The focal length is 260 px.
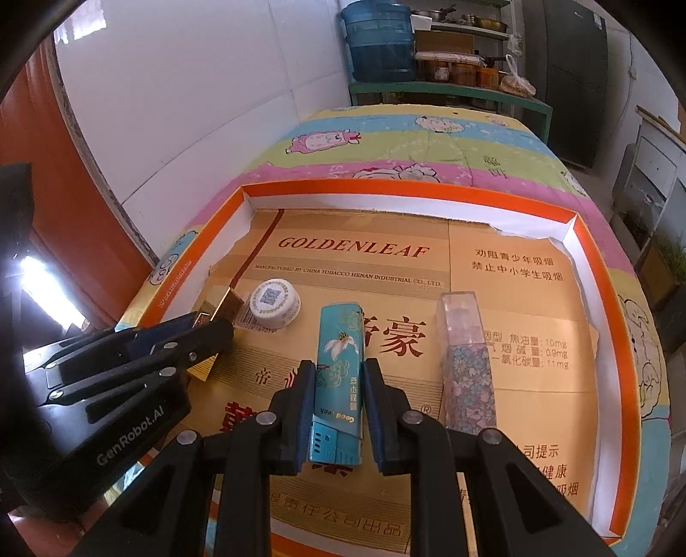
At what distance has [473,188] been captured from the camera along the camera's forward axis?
16.4cm

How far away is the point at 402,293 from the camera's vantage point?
0.155 metres

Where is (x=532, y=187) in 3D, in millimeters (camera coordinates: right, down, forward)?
(216, -126, 217)

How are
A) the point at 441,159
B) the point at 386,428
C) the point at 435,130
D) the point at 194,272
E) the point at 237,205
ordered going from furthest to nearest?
the point at 435,130 > the point at 441,159 > the point at 237,205 > the point at 194,272 > the point at 386,428

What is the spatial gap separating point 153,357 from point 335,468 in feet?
0.312

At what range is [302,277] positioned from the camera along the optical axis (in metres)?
0.176

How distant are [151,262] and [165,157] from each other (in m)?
0.122

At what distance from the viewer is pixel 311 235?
204mm

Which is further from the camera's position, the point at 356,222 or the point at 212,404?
the point at 356,222

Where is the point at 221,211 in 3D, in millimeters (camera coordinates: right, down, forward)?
(-101, -76, 200)

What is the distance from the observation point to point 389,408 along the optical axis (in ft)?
0.270

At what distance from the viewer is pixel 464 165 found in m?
0.253

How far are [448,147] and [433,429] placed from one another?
1.137ft

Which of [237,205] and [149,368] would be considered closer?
[149,368]

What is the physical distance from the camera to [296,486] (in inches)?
3.96

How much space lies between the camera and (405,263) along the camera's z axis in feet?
0.558

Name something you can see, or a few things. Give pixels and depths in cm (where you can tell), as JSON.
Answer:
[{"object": "lipstick case", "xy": [223, 306], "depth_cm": 15.2}, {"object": "teal lighter", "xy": [338, 364], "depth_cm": 11.7}, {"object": "tray", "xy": [608, 300]}, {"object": "clear flowered tube", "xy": [467, 364]}, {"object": "blue water jug", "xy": [377, 38]}]

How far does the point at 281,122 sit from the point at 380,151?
10.23 inches
